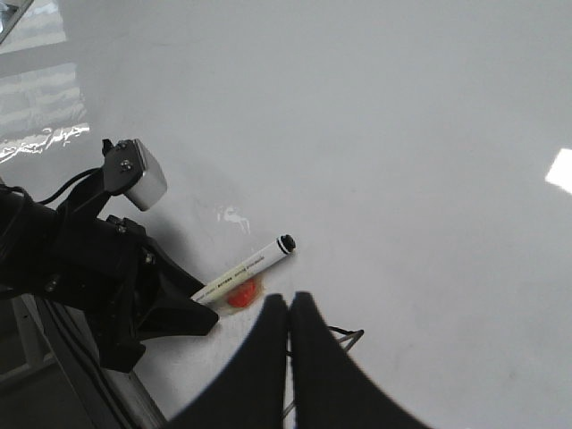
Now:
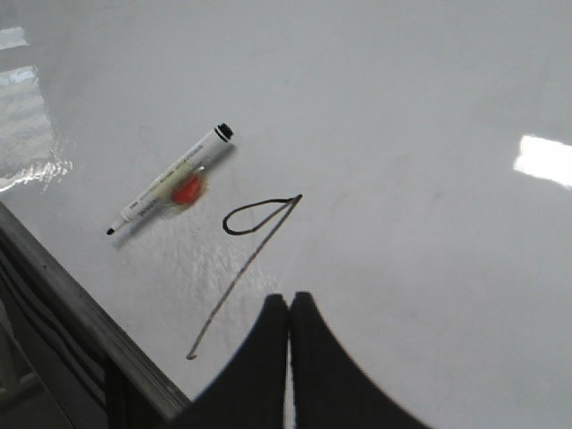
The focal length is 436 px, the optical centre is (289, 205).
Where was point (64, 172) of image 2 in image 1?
hidden
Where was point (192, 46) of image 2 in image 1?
[254, 124]
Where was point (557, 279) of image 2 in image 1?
out of view
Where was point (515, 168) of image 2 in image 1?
out of view
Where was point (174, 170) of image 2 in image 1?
[233, 276]
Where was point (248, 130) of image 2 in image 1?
[308, 236]
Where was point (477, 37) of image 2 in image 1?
out of view
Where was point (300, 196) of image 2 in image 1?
[362, 331]
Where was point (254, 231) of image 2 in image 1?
hidden
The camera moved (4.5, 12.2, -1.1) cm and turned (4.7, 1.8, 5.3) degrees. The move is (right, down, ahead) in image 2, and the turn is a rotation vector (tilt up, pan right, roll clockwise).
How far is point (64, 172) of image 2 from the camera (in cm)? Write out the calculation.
Same point in image 1: hidden, so can't triangulate
Estimated depth ≈ 46.9 cm
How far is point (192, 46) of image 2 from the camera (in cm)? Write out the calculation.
Same point in image 1: (254, 124)
Lens distortion: small
With the camera's turn undone = (254, 124) rotated by (-4.7, -1.8, -5.3) degrees = (235, 164)
Shift in y = 164 − 46 = 118 px
Pixels from centre = 164 − 205 = -41 px
Depth = (focal length × move down − pixels from centre × move ahead) / shift = (436 × 12.2 − (-41) × (-1.1)) / 118 = (5319.2 − 45.1) / 118 = 5274.1 / 118 = 44.7 cm
